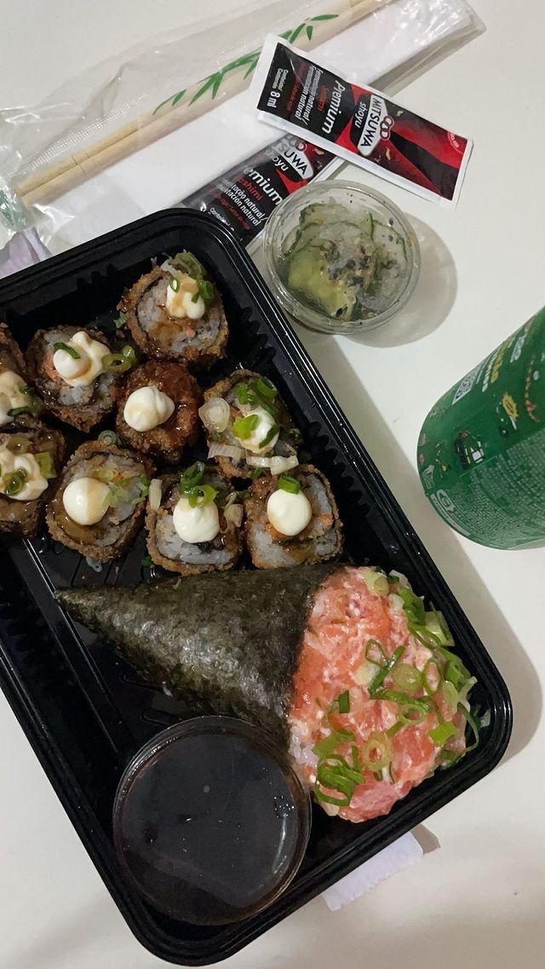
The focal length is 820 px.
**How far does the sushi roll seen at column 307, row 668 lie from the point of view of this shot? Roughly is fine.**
Estimated at 0.28 m.

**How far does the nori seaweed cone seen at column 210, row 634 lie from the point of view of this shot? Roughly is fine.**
Estimated at 0.29 m.

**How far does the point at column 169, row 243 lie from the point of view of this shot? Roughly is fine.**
Estimated at 0.31 m.

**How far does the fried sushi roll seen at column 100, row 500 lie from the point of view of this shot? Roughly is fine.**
Estimated at 0.30 m.

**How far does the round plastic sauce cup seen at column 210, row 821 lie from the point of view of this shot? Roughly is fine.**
Estimated at 0.26 m.

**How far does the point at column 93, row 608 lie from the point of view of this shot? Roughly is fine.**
Estimated at 0.30 m.

